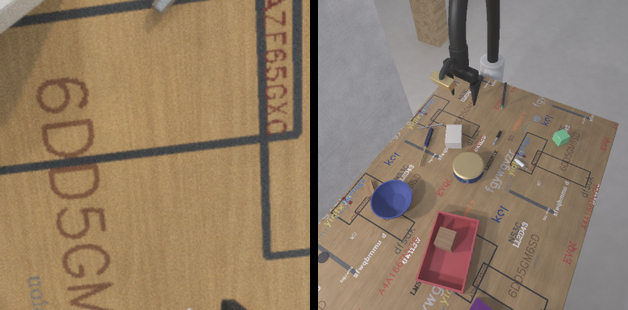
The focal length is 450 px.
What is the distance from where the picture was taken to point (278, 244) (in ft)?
0.598

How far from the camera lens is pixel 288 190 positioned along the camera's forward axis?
0.178 metres

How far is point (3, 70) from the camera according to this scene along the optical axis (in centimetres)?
15.5

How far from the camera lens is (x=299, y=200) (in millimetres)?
179

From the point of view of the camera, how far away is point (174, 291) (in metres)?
0.182

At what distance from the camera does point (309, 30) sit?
166mm
